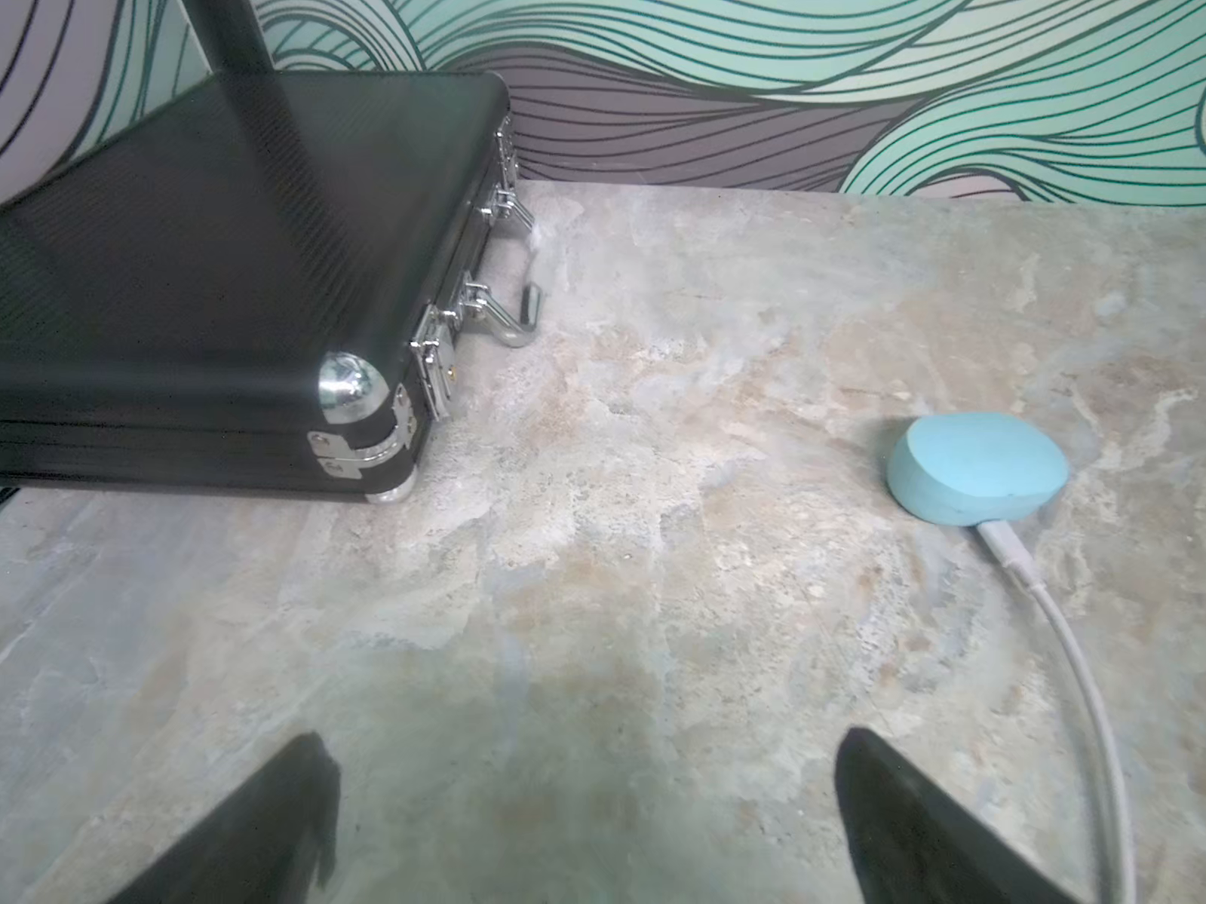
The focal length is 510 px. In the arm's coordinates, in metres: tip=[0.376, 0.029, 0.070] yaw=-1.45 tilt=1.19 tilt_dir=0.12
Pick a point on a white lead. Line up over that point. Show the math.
White lead: at (1089, 689)
Spot straight below the gripper: (581, 814)
Gap right in the image ≈ 0.161 m
Gap up in the image ≈ 0.030 m
Image right, in the arm's axes = (cos(yaw), sin(yaw)) = (cos(-1.45), sin(-1.45)) = (0.121, -0.993)
Image up, in the arm's axes = (-sin(yaw), cos(yaw)) = (0.993, 0.121)
Move = gap right × image right + gap up × image up = 0.161 × (0.121, -0.993) + 0.030 × (0.993, 0.121) = (0.049, -0.156) m
Target = tip + move = (0.376, 0.029) + (0.049, -0.156) = (0.425, -0.127) m
Distance to move = √(0.049² + (-0.156)²) = 0.164 m
Already lined up (within 0.02 m)? 0.164 ≥ 0.02, so no
